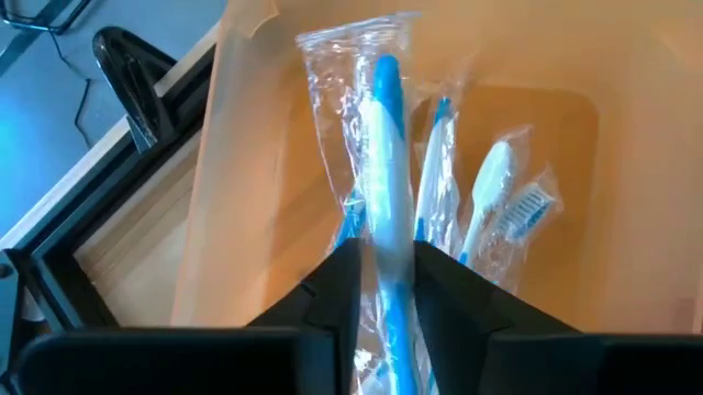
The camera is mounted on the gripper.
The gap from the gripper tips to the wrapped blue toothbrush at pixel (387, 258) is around 0.014 m.
